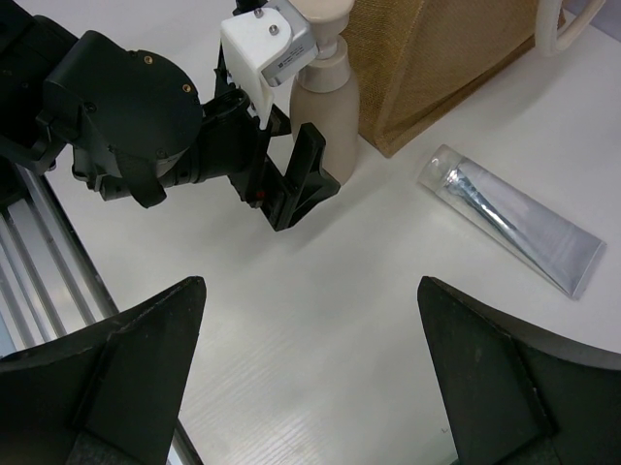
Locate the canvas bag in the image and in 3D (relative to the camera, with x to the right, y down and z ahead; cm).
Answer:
(437, 68), at (12.5, -17.2, 38.4)

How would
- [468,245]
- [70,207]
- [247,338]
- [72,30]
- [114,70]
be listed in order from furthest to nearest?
[72,30], [70,207], [468,245], [247,338], [114,70]

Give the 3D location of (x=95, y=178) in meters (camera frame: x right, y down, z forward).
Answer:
(-0.140, -0.037, 0.241)

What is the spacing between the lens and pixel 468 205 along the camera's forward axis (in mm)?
391

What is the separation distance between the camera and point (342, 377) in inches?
14.08

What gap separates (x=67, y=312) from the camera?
1.307 feet

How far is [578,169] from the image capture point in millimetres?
431

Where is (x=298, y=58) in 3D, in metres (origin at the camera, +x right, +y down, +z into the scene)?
(-0.010, -0.115, 0.244)

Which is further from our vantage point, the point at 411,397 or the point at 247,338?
the point at 247,338

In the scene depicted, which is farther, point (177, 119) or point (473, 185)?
point (473, 185)

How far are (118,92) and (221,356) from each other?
0.265 meters

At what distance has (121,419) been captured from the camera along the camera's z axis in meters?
0.088

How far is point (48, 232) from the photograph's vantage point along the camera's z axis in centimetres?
43.8

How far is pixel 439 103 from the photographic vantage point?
47.0cm

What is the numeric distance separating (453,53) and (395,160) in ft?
0.411

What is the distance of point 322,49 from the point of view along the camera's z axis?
0.280 m

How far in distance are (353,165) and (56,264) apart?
0.351m

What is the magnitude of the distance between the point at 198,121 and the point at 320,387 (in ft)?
0.862
